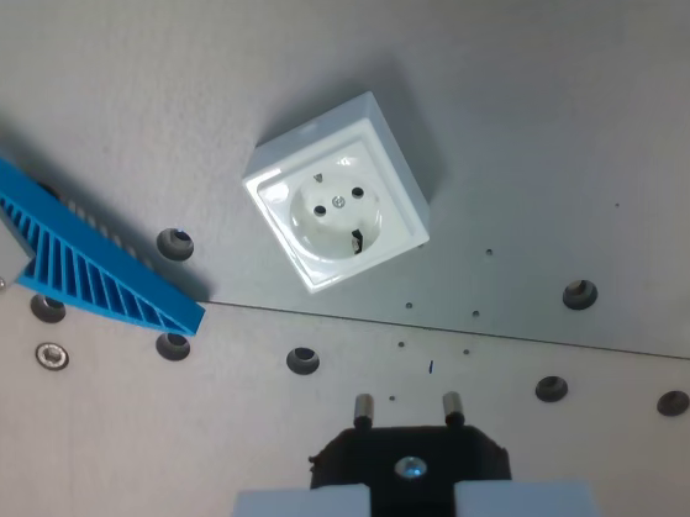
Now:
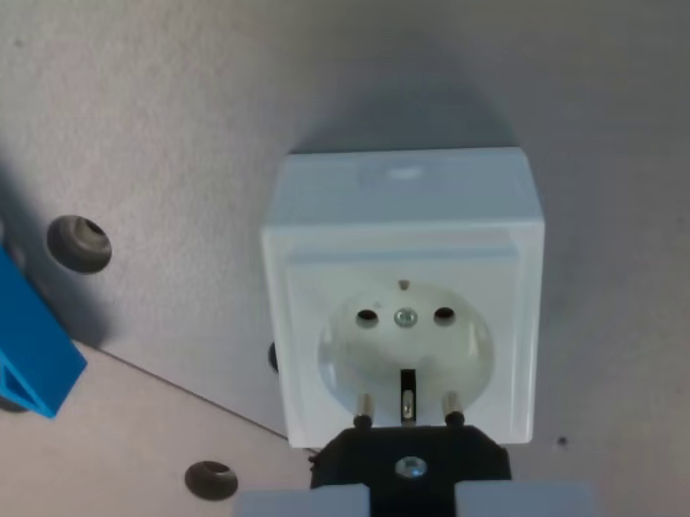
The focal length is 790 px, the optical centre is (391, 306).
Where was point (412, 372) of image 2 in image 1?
[357, 230]
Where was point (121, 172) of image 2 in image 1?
[179, 195]
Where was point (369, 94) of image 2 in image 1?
[279, 98]
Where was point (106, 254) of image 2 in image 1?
[191, 245]
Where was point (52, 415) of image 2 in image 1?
[193, 333]
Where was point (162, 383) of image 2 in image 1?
[249, 309]
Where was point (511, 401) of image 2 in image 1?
[402, 218]
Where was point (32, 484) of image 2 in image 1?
[207, 402]
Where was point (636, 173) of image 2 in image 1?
[437, 77]
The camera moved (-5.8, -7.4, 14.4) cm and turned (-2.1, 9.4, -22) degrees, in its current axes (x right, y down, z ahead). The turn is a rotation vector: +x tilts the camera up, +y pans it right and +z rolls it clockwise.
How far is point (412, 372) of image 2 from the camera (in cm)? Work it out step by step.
Same point in image 1: (357, 230)
Lens distortion: small
Corrected for the turn = (357, 230) rotated by (2.1, -9.4, 22) degrees = (265, 167)
Parallax in y = 167 − 372 = -205 px
Pixels from centre = 167 − 306 = -139 px
Depth = (focal length × move down − pixels from centre × move ahead) / parallax = (790 × (-7.4) − (-139) × 14.4) / (-205) = (-5846 − (-2001.6)) / (-205) = -3844.4 / (-205) = 18.8 cm
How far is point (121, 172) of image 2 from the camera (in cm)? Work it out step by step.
Same point in image 1: (179, 195)
Lens distortion: small
Corrected for the turn = (179, 195) rotated by (2.1, -9.4, 22) degrees = (101, 57)
Parallax in y = 57 − 172 = -115 px
Pixels from centre = 57 − 306 = -249 px
Depth = (focal length × move down − pixels from centre × move ahead) / parallax = (790 × (-7.4) − (-249) × 14.4) / (-115) = (-5846 − (-3585.6)) / (-115) = -2260.4 / (-115) = 19.7 cm
